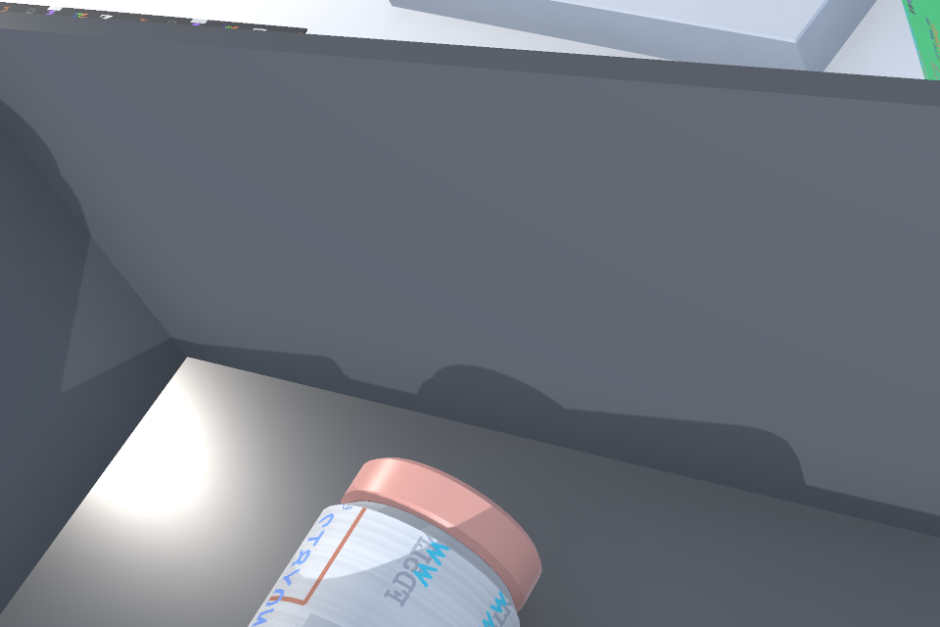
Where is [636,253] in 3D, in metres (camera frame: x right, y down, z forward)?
(0.042, -0.015, 0.439)

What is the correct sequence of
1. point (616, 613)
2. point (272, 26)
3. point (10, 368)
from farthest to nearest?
1. point (272, 26)
2. point (10, 368)
3. point (616, 613)

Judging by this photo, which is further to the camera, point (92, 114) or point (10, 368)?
point (10, 368)

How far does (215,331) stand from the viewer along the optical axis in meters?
0.621

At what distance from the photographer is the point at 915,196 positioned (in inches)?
14.46

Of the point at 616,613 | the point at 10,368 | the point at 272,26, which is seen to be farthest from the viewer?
the point at 272,26

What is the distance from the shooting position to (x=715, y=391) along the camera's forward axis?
47.4 centimetres

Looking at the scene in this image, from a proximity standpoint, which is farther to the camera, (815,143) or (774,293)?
(774,293)

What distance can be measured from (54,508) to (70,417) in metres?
0.033

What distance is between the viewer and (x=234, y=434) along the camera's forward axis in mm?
616

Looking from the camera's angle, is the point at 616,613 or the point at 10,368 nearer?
the point at 616,613

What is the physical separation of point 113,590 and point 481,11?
0.281m

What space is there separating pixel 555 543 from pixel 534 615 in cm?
2.5

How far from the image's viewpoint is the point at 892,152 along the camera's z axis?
36.0 cm

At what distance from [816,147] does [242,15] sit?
48.1 cm

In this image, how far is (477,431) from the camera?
57.0cm

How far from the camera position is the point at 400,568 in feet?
1.518

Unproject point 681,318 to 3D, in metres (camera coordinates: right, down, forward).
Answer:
(0.055, 0.001, 0.453)

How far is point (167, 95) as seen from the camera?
0.500m

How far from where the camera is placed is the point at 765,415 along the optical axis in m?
0.471

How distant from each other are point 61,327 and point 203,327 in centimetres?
5.0

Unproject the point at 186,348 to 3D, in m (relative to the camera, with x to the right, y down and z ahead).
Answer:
(-0.105, 0.013, 0.648)

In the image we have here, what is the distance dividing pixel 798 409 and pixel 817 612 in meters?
0.059
